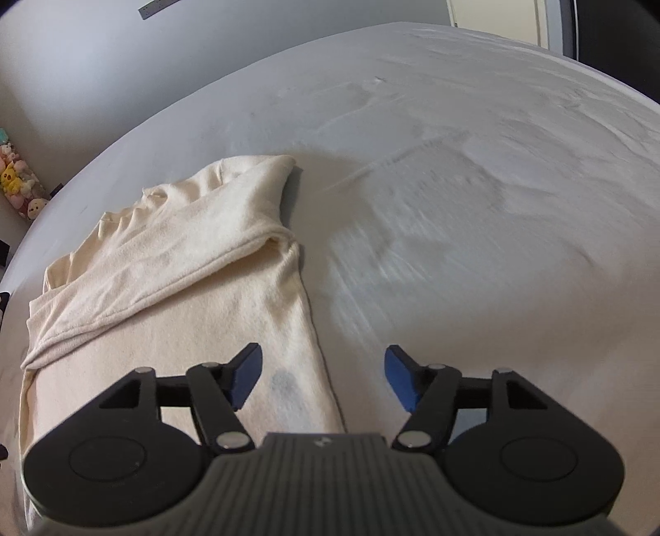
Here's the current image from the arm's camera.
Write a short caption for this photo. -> A gripper facing a folded cream fabric item on a grey surface.
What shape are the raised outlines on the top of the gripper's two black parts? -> Round
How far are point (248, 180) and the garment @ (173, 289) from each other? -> 4.9 inches
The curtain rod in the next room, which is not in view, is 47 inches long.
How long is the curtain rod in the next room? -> The curtain rod is 47 inches long.
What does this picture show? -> A cream-coloured piece of clothing or cloth lies partly folded on a smooth grey surface, with a black gripper with blue-tipped parts in the foreground.
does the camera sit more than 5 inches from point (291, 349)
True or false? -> true
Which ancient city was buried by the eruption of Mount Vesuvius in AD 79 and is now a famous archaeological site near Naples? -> Pompeii was buried by the eruption of Mount Vesuvius in AD 79.
